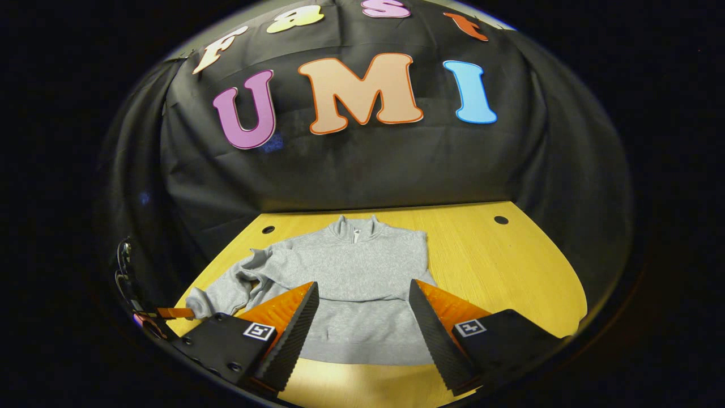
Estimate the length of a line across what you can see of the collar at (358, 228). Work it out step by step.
True size: about 16.5 cm
Opposite edges: (329, 229), (384, 228)
Apparent size = sqrt((384 - 329)^2 + (229 - 228)^2) = 55 px
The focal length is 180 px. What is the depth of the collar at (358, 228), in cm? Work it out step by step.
Distance = focal length * true size / apparent size = 180 * 16.5 / 55 = 54.0 cm
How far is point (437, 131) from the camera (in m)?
0.51
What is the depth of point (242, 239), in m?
0.56
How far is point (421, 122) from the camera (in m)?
0.50
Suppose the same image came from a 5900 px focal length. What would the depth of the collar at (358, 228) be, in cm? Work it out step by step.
Distance = focal length * true size / apparent size = 5900 * 16.5 / 55 = 1770.0 cm
